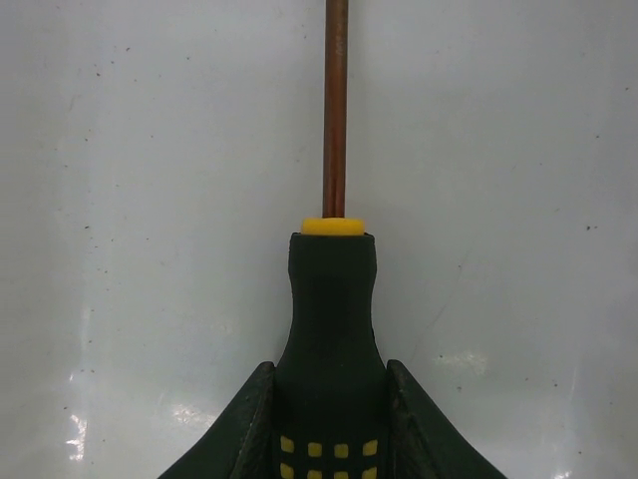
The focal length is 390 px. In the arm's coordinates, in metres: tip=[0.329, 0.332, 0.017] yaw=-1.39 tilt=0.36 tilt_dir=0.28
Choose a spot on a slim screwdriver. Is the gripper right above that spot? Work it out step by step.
Slim screwdriver: at (332, 329)
Spot straight below the gripper: (331, 382)
Gap right in the picture ≈ 0.000 m
Gap up in the picture ≈ 0.018 m
Picture right, in the arm's axes = (cos(yaw), sin(yaw)) = (cos(-1.39), sin(-1.39)) = (0.180, -0.984)
Picture up, in the arm's axes = (-sin(yaw), cos(yaw)) = (0.984, 0.180)
Move = gap right * picture right + gap up * picture up = 0.000 * (0.180, -0.984) + 0.018 * (0.984, 0.180) = (0.018, 0.003) m
Goal = tip + move = (0.329, 0.332) + (0.018, 0.003) = (0.347, 0.335) m
Distance to move = sqrt(0.018^2 + 0.003^2) = 0.018 m
Lined up (within 0.02 m)? 0.018 < 0.02, so yes
